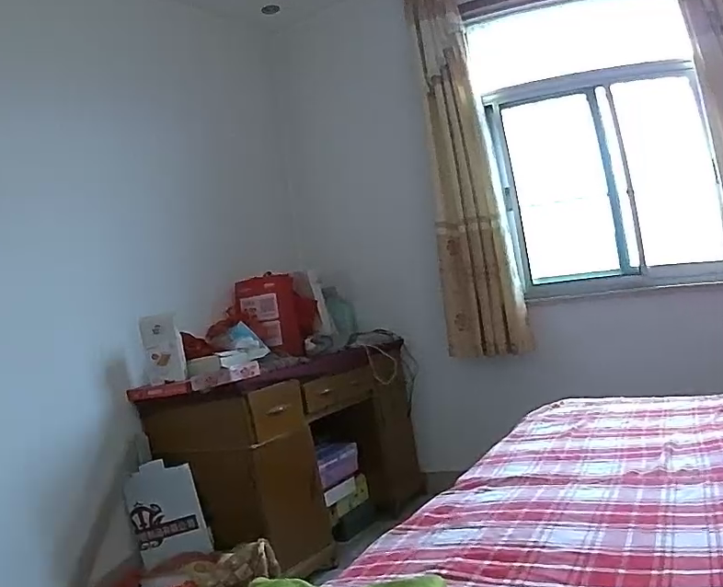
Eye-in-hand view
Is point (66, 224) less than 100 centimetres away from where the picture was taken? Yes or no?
No
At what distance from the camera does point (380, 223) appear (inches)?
104.6 inches
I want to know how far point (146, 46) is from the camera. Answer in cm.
224.8 centimetres
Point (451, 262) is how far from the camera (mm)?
2376 millimetres
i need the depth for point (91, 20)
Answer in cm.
200.7 centimetres
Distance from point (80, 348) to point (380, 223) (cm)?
144.3 centimetres
